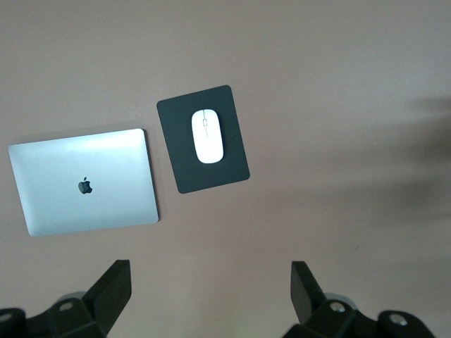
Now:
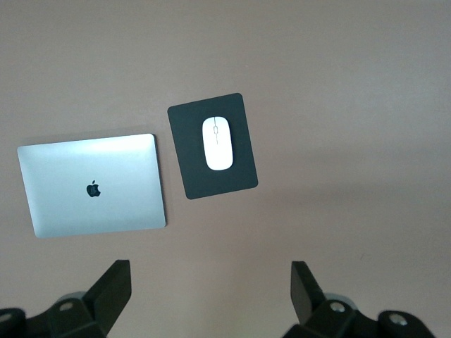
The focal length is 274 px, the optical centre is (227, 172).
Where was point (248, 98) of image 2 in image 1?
[237, 91]
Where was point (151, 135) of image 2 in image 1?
[141, 130]
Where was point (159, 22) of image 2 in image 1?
[145, 16]
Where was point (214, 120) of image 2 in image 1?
[203, 112]
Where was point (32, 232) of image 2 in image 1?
[25, 230]
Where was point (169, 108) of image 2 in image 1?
[158, 103]
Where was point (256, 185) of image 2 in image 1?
[248, 177]
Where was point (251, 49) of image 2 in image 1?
[239, 40]
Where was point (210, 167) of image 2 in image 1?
[201, 160]
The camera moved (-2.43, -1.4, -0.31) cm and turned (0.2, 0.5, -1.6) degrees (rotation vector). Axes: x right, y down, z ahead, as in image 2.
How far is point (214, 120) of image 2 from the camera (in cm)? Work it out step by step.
Same point in image 1: (203, 112)
Lens distortion: small
Without the rotation = (203, 112) rotated by (-0.2, -0.5, 1.6) degrees = (202, 112)
Shift in x = 202 − 214 = -12 px
Pixels from centre = 202 − 227 = -25 px
Depth = (focal length × move right − pixels from centre × move ahead) / shift = (274 × (-2.43) − (-25) × (-0.31)) / (-12) = (-665.82 − 7.75) / (-12) = -673.57 / (-12) = 56.1 cm
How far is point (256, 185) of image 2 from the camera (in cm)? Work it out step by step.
Same point in image 1: (248, 177)
Lens distortion: small
Without the rotation = (248, 177) rotated by (-0.2, -0.5, 1.6) degrees = (245, 179)
Shift in x = 245 − 256 = -11 px
Pixels from centre = 245 − 227 = 18 px
Depth = (focal length × move right − pixels from centre × move ahead) / shift = (274 × (-2.43) − 18 × (-0.31)) / (-11) = (-665.82 − (-5.58)) / (-11) = -660.24 / (-11) = 60.0 cm
